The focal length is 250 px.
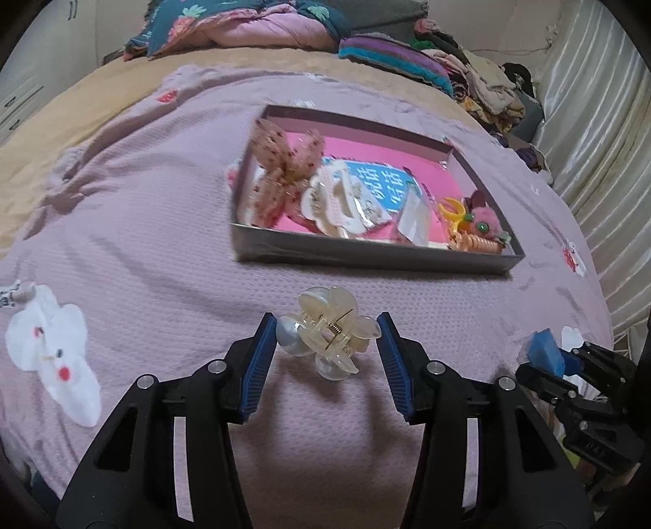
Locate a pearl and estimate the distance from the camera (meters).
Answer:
(326, 338), 0.105 meters

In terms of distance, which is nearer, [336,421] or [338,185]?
[336,421]

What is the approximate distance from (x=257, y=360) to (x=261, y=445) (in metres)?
0.079

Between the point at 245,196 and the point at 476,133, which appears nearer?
the point at 245,196

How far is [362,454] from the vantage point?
121 mm

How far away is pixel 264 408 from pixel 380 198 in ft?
0.750

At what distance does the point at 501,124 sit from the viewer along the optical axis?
4.290 ft

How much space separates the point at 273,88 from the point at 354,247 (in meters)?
0.408

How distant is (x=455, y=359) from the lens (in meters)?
0.173

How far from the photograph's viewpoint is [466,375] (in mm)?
166

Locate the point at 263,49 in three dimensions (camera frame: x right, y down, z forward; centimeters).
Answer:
(-27.6, -93.1, 79.2)

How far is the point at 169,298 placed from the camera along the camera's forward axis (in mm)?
148

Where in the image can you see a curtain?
(602, 143)

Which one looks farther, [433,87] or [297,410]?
[433,87]

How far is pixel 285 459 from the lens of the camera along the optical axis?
11.2 cm

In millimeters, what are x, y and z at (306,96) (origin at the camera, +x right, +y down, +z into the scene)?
(-36, -306, 398)

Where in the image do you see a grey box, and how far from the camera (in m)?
(366, 254), 0.185 m

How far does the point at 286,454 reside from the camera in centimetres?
11.4

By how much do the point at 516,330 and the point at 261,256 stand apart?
10.43 inches

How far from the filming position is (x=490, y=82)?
1.116 metres
